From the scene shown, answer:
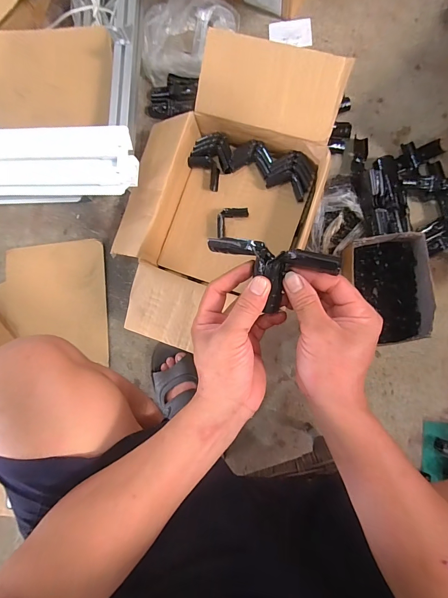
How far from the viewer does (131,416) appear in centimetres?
39.4

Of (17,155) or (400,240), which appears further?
(17,155)

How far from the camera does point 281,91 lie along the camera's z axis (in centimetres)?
60.6

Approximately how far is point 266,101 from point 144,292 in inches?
16.88

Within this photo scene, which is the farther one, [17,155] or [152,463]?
[17,155]

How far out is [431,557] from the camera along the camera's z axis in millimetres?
269

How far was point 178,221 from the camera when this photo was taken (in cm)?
71.5

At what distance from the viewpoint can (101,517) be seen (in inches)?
11.12

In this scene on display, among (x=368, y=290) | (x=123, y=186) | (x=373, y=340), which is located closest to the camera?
(x=373, y=340)

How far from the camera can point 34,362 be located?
32.4 centimetres

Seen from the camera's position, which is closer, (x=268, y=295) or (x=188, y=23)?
(x=268, y=295)

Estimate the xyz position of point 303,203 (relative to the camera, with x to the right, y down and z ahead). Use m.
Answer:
(0.166, -0.200, 0.682)

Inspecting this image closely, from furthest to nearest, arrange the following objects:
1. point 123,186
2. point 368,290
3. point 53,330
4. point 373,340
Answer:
point 53,330 > point 368,290 > point 123,186 > point 373,340

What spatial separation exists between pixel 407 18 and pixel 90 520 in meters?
1.111

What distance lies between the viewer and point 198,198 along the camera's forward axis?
720 millimetres

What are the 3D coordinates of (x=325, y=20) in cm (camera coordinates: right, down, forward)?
(24.5, -66.7, 78.2)

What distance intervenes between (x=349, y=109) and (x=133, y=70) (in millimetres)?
477

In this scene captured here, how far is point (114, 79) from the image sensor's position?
2.160 ft

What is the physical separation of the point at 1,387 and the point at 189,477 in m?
0.196

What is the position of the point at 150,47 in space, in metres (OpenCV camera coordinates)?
(-0.177, -0.605, 0.785)

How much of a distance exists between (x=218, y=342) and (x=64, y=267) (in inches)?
24.55

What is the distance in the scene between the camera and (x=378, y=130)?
28.68 inches

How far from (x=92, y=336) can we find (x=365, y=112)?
2.644 ft
